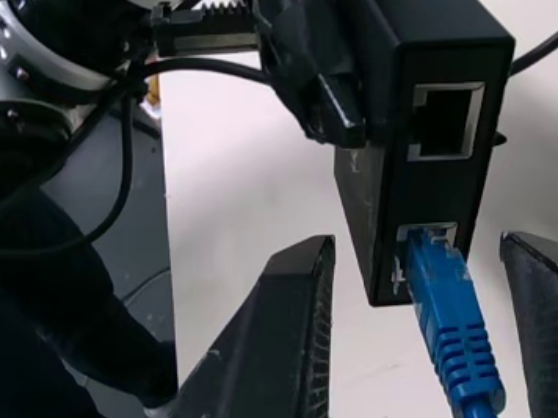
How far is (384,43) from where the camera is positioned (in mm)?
101

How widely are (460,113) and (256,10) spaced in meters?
0.052

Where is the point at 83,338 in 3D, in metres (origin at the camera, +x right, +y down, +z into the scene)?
(-0.276, 0.186, 0.930)

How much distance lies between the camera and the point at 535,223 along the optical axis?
245 millimetres

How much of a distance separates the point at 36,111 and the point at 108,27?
5.4 centimetres

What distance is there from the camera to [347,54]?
0.384ft

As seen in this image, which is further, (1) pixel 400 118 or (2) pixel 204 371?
(1) pixel 400 118

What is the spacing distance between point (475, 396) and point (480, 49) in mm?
54

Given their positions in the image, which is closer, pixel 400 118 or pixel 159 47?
pixel 400 118

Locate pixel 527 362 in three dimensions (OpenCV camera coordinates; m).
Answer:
(0.038, 0.023, 0.091)

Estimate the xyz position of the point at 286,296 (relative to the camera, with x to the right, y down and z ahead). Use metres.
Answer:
(0.001, 0.011, 0.076)

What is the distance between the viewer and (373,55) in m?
0.107

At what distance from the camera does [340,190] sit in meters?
0.142

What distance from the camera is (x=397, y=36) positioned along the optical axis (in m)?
0.097

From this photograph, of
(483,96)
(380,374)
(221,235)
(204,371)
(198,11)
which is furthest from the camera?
(221,235)

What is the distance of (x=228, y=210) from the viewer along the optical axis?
14.69 inches

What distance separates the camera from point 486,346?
0.096 meters

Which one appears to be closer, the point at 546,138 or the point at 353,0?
the point at 353,0

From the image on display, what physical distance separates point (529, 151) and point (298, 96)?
0.186 m

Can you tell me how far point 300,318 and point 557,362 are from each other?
32mm

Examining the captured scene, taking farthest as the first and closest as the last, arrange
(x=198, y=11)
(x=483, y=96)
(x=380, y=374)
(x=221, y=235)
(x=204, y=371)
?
(x=221, y=235) → (x=380, y=374) → (x=198, y=11) → (x=483, y=96) → (x=204, y=371)

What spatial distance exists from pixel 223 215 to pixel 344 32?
0.258 meters

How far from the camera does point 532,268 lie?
84 mm
